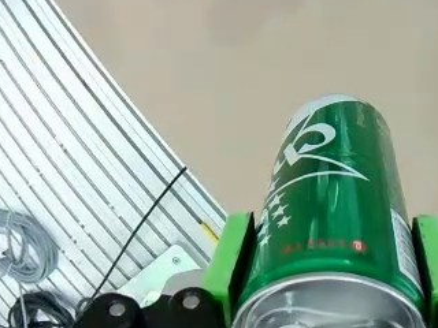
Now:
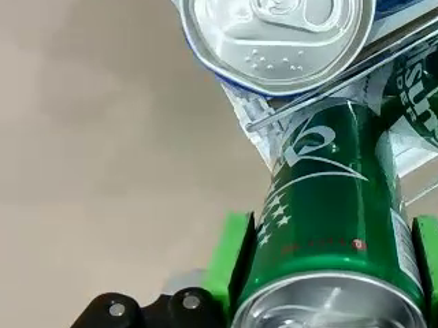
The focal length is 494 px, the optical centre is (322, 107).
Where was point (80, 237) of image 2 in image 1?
out of view
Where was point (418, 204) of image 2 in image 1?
out of view
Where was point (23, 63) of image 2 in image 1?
out of view
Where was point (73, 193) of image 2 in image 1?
out of view
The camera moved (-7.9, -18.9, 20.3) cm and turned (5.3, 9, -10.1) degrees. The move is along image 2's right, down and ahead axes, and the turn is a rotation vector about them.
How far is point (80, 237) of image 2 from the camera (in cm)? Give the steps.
Match in image 1: out of view, so can't triangulate
Depth by eye ~ 25.4 cm
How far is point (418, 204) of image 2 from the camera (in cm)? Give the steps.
Match in image 1: out of view, so can't triangulate
Depth by eye ~ 28.4 cm
